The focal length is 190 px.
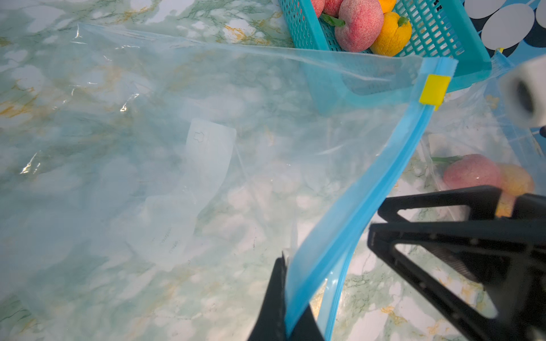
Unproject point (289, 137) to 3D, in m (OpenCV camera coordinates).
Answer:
(0.011, -0.033, 0.284)

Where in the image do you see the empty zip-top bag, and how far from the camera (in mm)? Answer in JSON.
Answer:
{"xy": [207, 147], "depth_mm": 253}

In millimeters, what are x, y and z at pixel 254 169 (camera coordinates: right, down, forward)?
(-38, 11, 261)

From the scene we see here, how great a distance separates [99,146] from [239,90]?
18.2 cm

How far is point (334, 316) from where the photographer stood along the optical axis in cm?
23.3

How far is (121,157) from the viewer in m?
0.227

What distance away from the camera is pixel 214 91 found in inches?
10.79

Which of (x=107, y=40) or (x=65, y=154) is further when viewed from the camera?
(x=107, y=40)

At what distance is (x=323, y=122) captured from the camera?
304 millimetres

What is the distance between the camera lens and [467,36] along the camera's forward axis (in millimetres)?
279

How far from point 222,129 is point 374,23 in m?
0.270

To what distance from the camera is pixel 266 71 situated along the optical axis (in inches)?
11.87

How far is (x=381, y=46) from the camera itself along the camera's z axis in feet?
1.075

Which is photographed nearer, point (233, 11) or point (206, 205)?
point (206, 205)

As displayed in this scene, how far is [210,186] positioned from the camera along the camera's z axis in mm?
242

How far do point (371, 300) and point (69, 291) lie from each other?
342mm

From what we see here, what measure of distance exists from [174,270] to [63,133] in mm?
195

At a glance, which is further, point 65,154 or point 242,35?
point 242,35
